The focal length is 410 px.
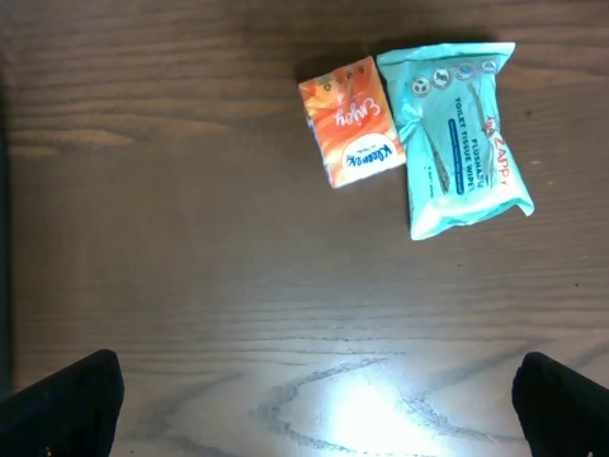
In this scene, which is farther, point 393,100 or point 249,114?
point 249,114

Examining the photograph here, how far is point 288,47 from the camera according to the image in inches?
11.99

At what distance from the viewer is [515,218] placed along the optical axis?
29.2cm

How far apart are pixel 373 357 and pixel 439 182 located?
0.14m

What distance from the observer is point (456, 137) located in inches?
10.11

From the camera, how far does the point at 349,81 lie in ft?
0.89

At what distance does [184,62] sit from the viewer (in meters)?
0.31

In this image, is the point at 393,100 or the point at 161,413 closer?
the point at 393,100

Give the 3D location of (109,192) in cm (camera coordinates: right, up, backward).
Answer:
(-14.9, 2.8, -31.8)

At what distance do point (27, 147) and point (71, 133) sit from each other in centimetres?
3.8

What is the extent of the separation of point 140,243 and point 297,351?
145mm

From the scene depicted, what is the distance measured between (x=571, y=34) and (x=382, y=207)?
182mm

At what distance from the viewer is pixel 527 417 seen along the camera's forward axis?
88 mm

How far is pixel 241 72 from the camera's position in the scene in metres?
0.31

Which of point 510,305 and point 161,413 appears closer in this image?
point 510,305

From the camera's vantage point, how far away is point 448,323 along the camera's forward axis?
0.30 metres

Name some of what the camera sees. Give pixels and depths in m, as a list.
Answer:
- teal pack (461, 137): 0.255 m
- orange pack (348, 123): 0.271 m

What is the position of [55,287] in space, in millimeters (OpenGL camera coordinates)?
(-194, -46, -324)
